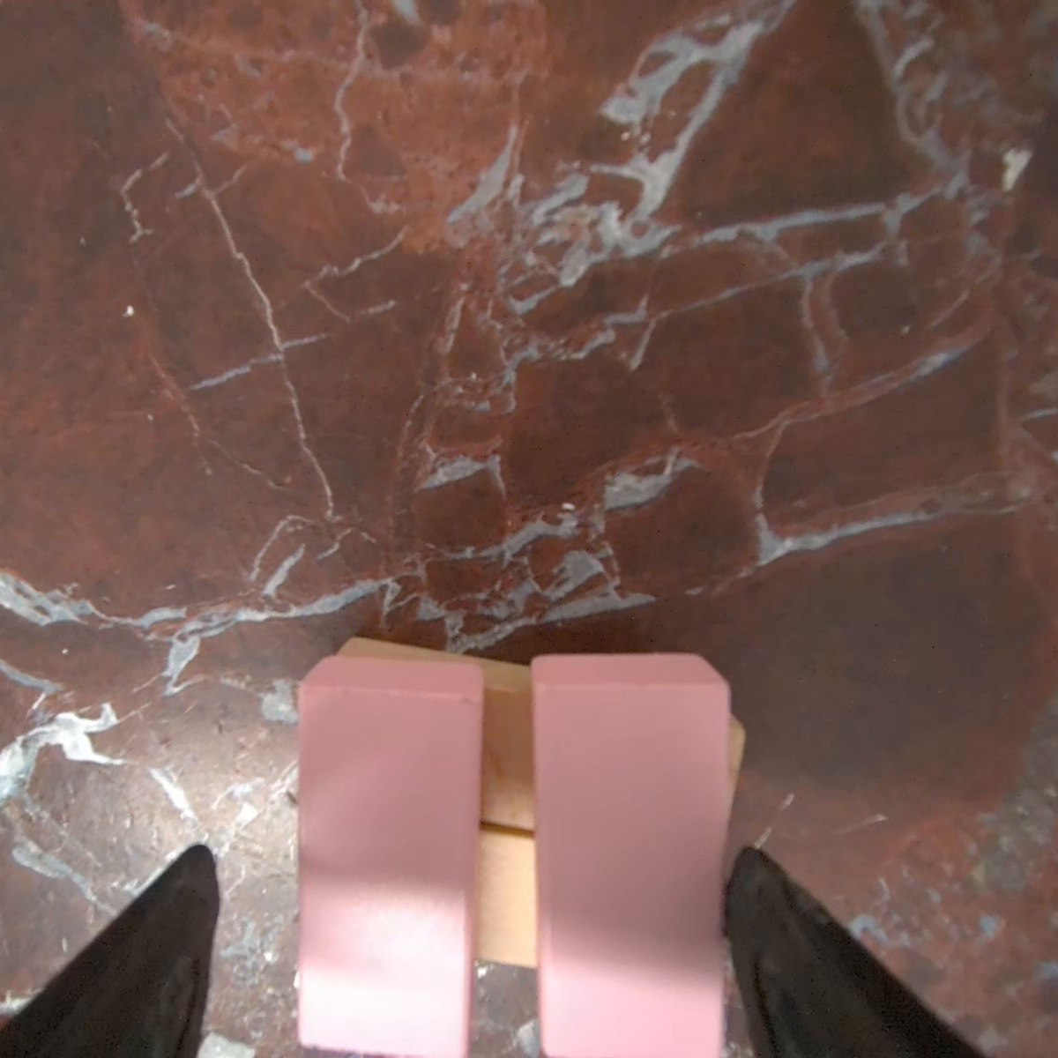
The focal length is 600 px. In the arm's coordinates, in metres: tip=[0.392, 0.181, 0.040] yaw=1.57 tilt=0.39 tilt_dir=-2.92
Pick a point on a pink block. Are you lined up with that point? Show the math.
Pink block: at (390, 718)
Where the gripper would land: (459, 872)
Gap right in the image: about -0.011 m
Gap up in the image: about 0.023 m
Image right, in the arm's axes = (cos(yaw), sin(yaw)) = (cos(1.57), sin(1.57)) = (0.001, 1.000)
Image up, in the arm's axes = (-sin(yaw), cos(yaw)) = (-1.000, 0.001)
Move = gap right * image right + gap up * image up = -0.011 * (0.001, 1.000) + 0.023 * (-1.000, 0.001) = (-0.023, -0.011) m
Target = tip + move = (0.392, 0.181) + (-0.023, -0.011) = (0.369, 0.170) m
Length of the move = sqrt((-0.023)^2 + (-0.011)^2) = 0.025 m
Lined up (within 0.02 m)? 0.025 >= 0.02, so no
